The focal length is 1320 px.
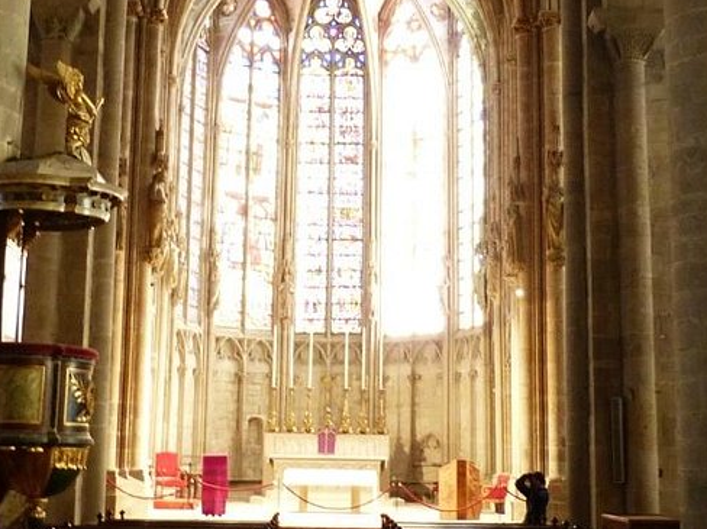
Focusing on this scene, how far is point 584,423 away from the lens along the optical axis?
16.6m

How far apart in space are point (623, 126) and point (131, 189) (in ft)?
37.7

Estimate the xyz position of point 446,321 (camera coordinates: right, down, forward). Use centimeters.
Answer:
(244, 146, 3488)

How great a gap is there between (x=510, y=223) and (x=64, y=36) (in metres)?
12.7

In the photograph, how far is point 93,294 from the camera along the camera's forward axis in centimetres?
1832

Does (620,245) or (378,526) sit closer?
(620,245)

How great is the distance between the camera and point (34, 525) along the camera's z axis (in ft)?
40.3

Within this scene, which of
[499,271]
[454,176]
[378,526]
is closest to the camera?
[378,526]

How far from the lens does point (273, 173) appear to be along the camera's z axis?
121 feet

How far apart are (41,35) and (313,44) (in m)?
19.9

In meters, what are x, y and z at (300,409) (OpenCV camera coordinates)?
(-1.41, 3.82, 35.47)

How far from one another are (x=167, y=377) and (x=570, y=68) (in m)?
16.3

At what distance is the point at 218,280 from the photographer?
116 feet

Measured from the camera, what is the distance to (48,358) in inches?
438

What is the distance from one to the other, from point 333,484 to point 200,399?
8977mm

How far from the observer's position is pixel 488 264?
3073 centimetres

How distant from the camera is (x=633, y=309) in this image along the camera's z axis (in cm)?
1609

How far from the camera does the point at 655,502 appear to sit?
15.5 m

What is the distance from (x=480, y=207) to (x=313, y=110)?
6086 millimetres

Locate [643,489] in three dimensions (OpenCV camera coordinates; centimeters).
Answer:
(336, 259, 1557)

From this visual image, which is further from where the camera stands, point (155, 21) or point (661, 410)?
point (155, 21)

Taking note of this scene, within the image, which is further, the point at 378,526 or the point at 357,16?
the point at 357,16

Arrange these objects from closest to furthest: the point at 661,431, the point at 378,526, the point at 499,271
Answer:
the point at 661,431, the point at 378,526, the point at 499,271
